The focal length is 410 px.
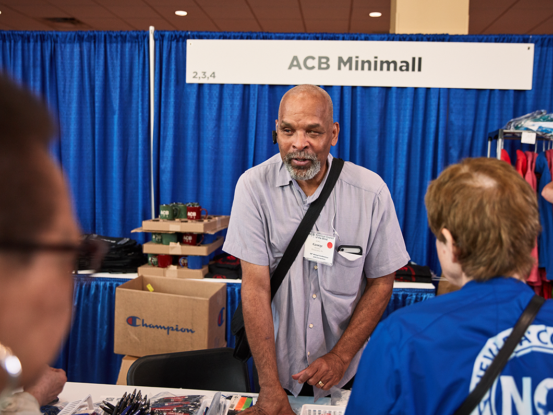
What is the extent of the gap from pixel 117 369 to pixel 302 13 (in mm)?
4362

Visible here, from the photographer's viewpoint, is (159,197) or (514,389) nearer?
(514,389)

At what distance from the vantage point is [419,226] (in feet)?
10.9

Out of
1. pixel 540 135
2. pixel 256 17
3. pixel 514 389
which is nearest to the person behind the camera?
pixel 514 389

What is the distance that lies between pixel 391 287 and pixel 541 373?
2.85 ft

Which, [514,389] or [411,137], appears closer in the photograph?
[514,389]

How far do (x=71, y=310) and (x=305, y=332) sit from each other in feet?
4.06

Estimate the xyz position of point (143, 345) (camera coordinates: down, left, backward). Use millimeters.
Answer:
(832, 802, -2467)

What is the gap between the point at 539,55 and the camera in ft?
10.4

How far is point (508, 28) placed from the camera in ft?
17.6

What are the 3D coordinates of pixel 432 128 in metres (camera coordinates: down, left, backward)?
(-0.64, -1.25, -3.27)

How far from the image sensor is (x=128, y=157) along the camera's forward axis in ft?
11.6

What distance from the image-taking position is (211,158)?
3.45 m

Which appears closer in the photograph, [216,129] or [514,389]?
[514,389]

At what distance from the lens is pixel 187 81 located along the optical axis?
331cm

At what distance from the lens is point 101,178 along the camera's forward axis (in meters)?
3.53

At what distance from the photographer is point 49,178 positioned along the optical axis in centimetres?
32

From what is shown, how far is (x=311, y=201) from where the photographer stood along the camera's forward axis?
154 cm

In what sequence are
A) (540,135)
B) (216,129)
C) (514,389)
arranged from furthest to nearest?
(216,129)
(540,135)
(514,389)

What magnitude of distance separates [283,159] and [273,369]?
0.75m

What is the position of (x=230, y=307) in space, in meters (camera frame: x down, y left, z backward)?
(0.71, 0.33, -2.91)

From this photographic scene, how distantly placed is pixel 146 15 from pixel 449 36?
152 inches

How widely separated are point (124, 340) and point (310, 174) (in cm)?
170
